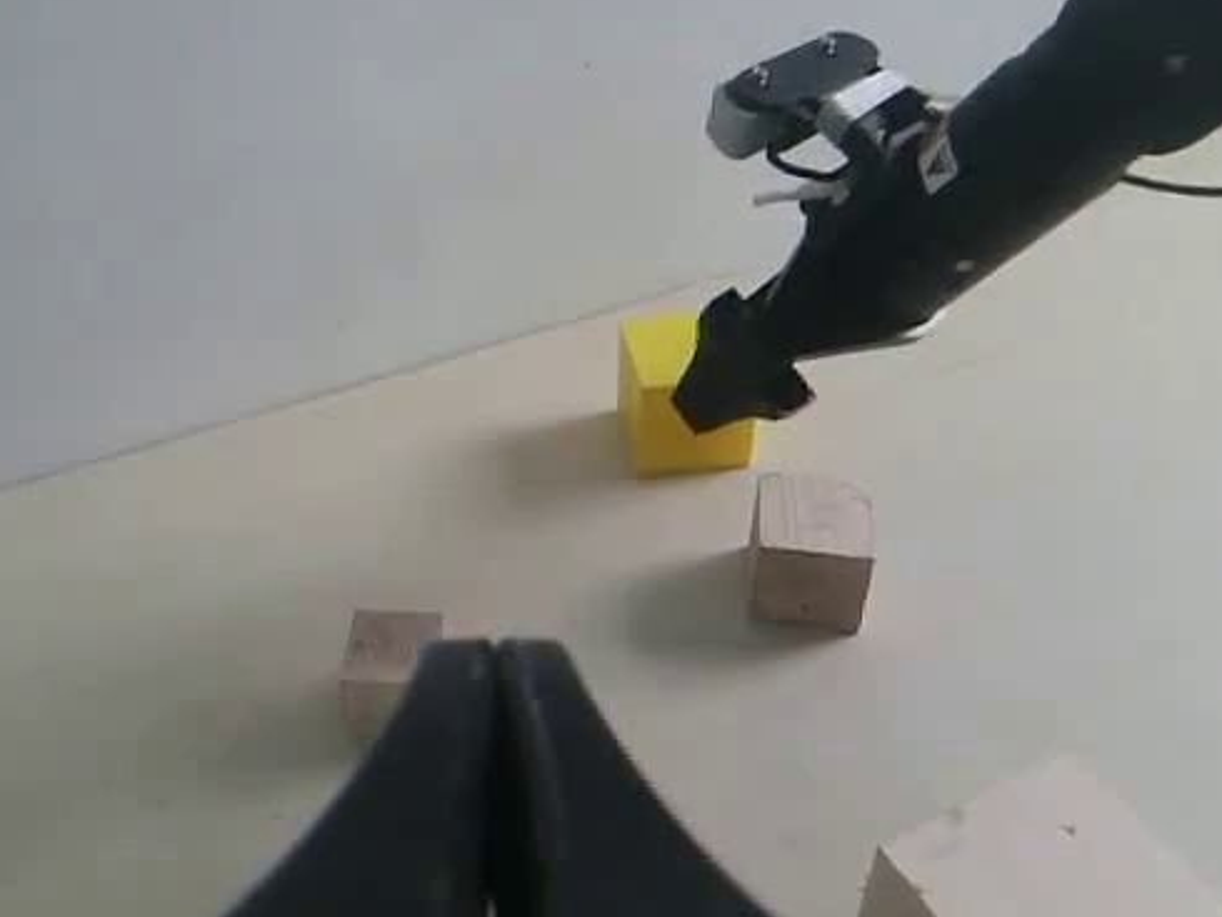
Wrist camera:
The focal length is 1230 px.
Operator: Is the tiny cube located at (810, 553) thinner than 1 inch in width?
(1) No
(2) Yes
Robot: 1
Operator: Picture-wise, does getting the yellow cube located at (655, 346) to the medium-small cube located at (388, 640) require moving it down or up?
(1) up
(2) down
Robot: 2
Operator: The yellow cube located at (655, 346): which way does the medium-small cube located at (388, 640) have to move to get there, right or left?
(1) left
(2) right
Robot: 2
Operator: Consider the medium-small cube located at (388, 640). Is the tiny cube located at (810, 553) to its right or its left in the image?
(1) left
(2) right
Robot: 2
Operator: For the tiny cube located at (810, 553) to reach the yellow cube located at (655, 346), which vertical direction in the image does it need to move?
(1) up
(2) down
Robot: 1
